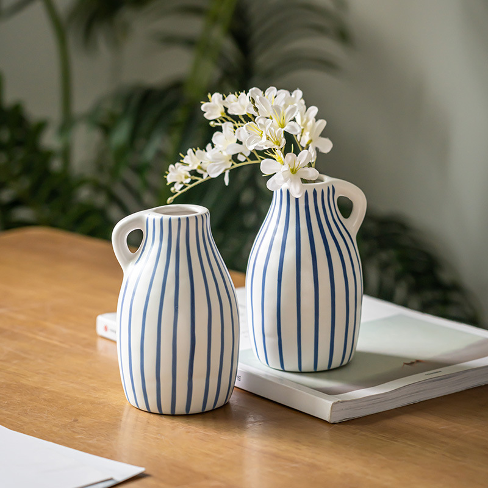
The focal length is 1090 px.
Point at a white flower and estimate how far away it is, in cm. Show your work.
Pixel: (289, 171)
Opposite edges: (263, 172), (317, 171)
Size in the image = sqrt((317 - 263)^2 + (172 - 171)^2) = 54 px
Physical size ≈ 4.8 cm
Distance = focal length * physical size / size in the image = 1090 * 4.8 / 54 = 96.9 cm
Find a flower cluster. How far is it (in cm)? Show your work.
Pixel: (256, 140)
Opposite edges: (169, 166), (324, 124)
Size in the image = sqrt((324 - 169)^2 + (166 - 124)^2) = 161 px
Physical size ≈ 14.6 cm
Distance = focal length * physical size / size in the image = 1090 * 14.6 / 161 = 98.8 cm
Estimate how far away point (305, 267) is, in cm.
100.0
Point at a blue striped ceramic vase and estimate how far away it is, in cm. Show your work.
Pixel: (175, 313)
Opposite edges: (166, 205), (183, 412)
Size in the image = sqrt((183 - 166)^2 + (412 - 205)^2) = 208 px
Physical size ≈ 17.9 cm
Distance = focal length * physical size / size in the image = 1090 * 17.9 / 208 = 93.8 cm
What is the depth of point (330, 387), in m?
0.989
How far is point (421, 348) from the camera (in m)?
1.092
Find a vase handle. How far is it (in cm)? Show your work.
Pixel: (123, 236)
Opposite edges: (120, 266), (136, 212)
Size in the image = sqrt((136 - 120)^2 + (266 - 212)^2) = 56 px
Physical size ≈ 5.0 cm
Distance = focal length * physical size / size in the image = 1090 * 5.0 / 56 = 97.3 cm
